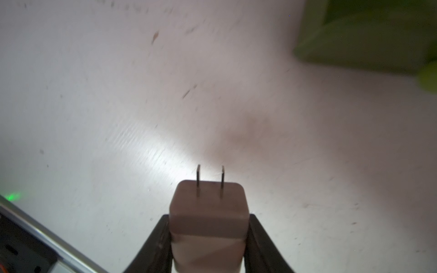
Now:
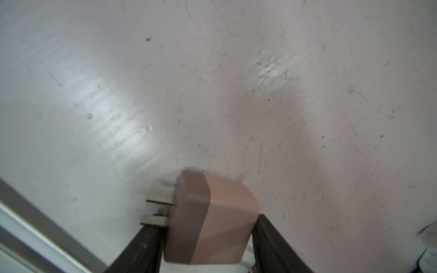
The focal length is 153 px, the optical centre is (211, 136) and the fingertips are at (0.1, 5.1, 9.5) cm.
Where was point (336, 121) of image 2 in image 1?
[302, 226]
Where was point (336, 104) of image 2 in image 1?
[297, 217]
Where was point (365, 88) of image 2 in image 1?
[319, 199]
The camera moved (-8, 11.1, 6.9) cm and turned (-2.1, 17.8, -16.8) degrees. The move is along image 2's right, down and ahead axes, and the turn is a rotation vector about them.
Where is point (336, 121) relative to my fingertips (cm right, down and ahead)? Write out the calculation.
In image 1: (302, 226)
Lens distortion: small
Without the rotation = (302, 226) rotated by (2.1, -17.8, 16.8) degrees = (221, 224)
Shift in x = 221 − 336 = -115 px
Pixels from centre = 221 − 211 = 10 px
Depth = (focal length × move right − pixels from centre × move ahead) ÷ shift = (153 × (-8) − 10 × 6.9) ÷ (-115) = (-1224 − 69) ÷ (-115) = -1293 ÷ (-115) = 11.2 cm
Right of the camera = (x − centre x) × depth ÷ focal length = (336 − 211) × 11.2 ÷ 153 = 9.2 cm
Down from the camera = (y − centre y) × depth ÷ focal length = (121 − 136) × 11.2 ÷ 153 = -1.1 cm
From the fingertips = (right, down, depth) − fingertips = (9.2, -1.1, 11.2) − (0.1, 5.1, 9.5) = (9.1, -6.2, 1.7) cm
Between the fingers? no
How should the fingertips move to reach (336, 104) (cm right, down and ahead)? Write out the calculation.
In image 1: (297, 217)
Lens distortion: small
Without the rotation = (297, 217) rotated by (2.1, -17.8, 16.8) degrees = (219, 216)
Shift in x = 219 − 336 = -117 px
Pixels from centre = 219 − 211 = 8 px
Depth = (focal length × move right − pixels from centre × move ahead) ÷ shift = (153 × (-8) − 8 × 6.9) ÷ (-117) = (-1224 − 55.2) ÷ (-117) = -1279.2 ÷ (-117) = 10.9 cm
Right of the camera ≈ 8.9 cm
Down from the camera ≈ -2.1 cm
From the fingertips = (right, down, depth) − fingertips = (8.9, -2.1, 10.9) − (0.1, 5.1, 9.5) = (8.8, -7.2, 1.4) cm
Between the fingers? no
